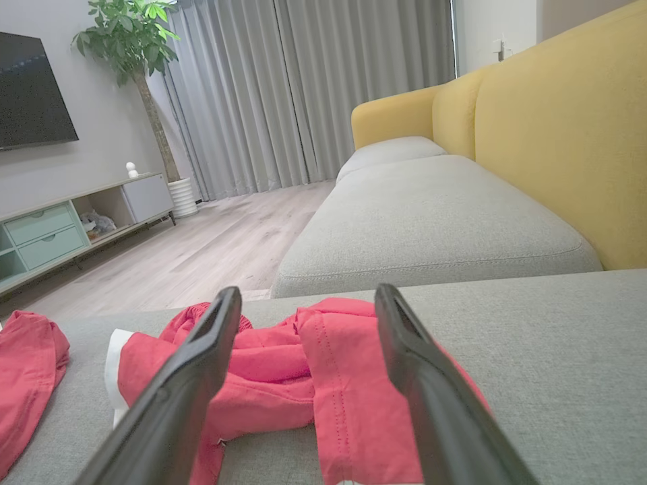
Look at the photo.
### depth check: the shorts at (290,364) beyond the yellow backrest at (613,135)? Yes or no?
No.

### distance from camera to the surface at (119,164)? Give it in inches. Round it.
113 in.

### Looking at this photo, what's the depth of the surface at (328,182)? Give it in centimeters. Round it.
350 cm.

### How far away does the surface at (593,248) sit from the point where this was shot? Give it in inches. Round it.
22 in.

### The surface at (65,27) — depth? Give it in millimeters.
2521 mm.

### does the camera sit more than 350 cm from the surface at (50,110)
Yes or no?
No.

